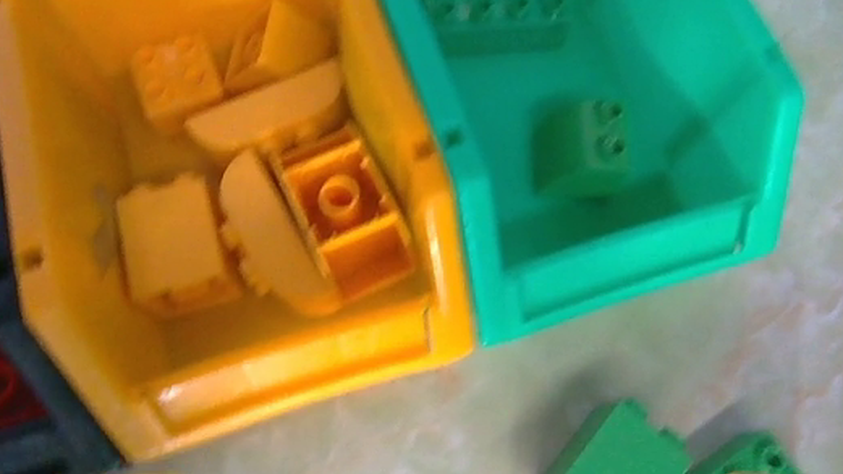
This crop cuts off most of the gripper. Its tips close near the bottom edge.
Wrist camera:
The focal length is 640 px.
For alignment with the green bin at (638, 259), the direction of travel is right.
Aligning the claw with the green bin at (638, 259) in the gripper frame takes 6.5 cm to the right and 3.5 cm down.
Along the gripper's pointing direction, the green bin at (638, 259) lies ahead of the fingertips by 13.0 cm.
